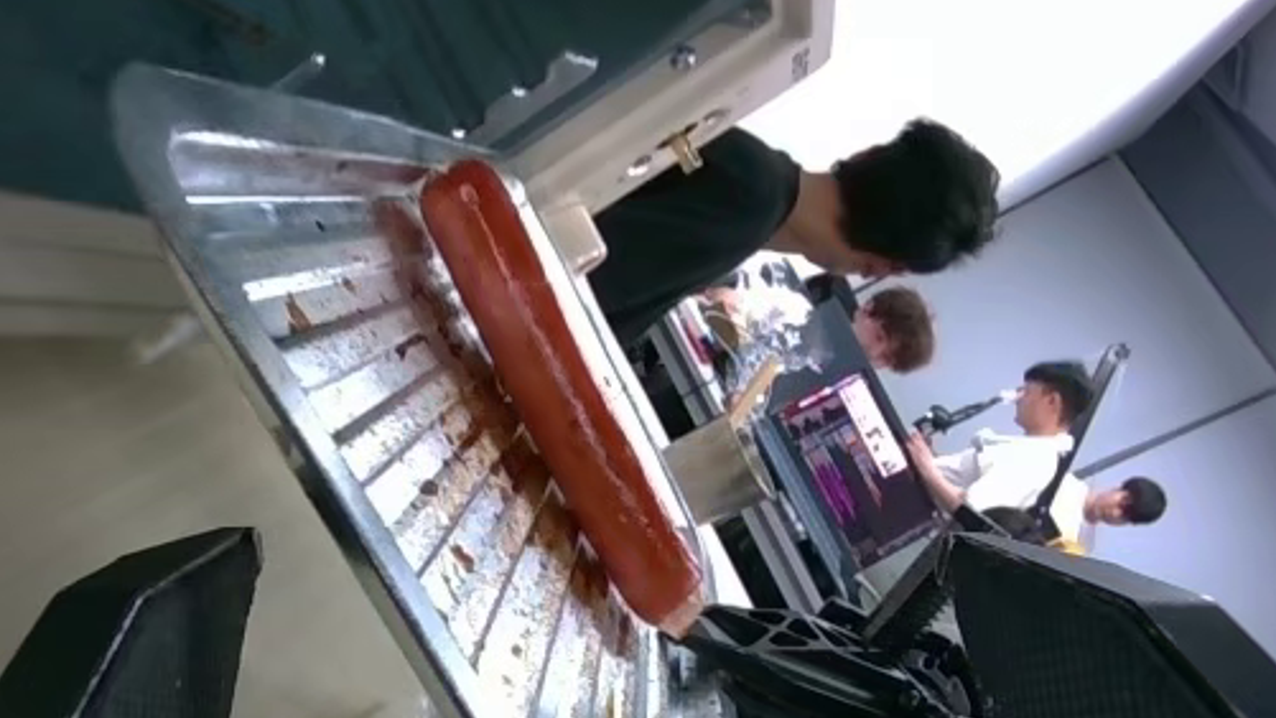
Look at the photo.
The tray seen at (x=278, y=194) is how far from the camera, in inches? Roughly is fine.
6 inches
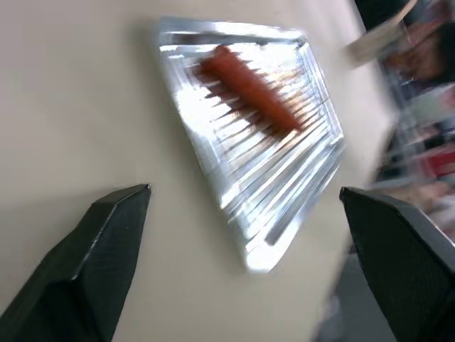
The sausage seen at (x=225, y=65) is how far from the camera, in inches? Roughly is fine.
6 inches
